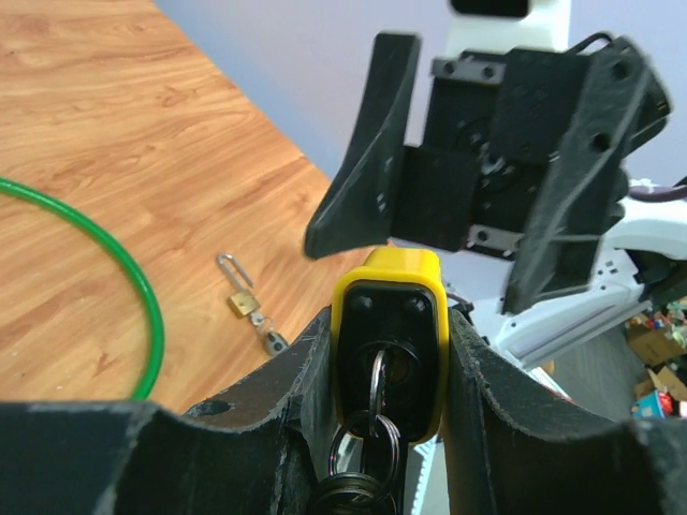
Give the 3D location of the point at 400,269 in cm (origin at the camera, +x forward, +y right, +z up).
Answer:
(11.3, 1.4, -0.3)

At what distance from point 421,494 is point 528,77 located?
49.5 centimetres

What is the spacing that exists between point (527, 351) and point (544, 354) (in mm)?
33

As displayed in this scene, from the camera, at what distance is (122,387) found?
41.2 centimetres

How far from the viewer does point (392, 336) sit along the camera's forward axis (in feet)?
0.362

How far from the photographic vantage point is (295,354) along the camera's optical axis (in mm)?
103

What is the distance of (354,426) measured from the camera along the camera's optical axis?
11.1 centimetres

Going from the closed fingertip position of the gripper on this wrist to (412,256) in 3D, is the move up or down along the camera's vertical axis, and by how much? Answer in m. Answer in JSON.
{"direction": "up", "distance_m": 0.019}

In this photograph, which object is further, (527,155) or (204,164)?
(204,164)

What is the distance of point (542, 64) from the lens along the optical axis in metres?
0.198

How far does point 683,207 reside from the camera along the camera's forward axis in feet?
1.302

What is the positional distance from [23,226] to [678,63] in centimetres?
80.2

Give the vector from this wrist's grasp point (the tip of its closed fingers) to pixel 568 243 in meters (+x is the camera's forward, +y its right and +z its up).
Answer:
(0.042, 0.081, 0.025)

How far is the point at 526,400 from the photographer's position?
7.4cm

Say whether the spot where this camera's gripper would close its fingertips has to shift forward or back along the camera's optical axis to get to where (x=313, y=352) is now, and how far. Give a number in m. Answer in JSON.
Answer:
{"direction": "back", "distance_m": 0.045}

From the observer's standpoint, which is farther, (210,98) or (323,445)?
(210,98)

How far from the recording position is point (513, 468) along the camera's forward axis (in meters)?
0.058

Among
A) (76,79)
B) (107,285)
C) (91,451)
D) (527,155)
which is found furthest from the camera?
(76,79)

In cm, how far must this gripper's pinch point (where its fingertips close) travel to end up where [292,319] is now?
44.2

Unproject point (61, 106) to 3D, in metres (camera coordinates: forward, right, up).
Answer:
(0.549, -0.309, 0.167)

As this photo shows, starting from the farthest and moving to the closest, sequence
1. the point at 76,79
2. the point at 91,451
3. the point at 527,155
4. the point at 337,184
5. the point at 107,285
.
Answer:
the point at 76,79 > the point at 107,285 > the point at 527,155 > the point at 337,184 > the point at 91,451

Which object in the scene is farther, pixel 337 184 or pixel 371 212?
pixel 371 212

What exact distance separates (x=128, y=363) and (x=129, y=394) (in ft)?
0.093

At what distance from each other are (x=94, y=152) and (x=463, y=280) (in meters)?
0.625

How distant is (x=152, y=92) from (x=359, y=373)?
659mm

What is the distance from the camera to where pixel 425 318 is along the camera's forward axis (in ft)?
0.358

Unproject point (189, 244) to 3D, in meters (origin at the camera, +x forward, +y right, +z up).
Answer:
(0.549, -0.172, 0.015)
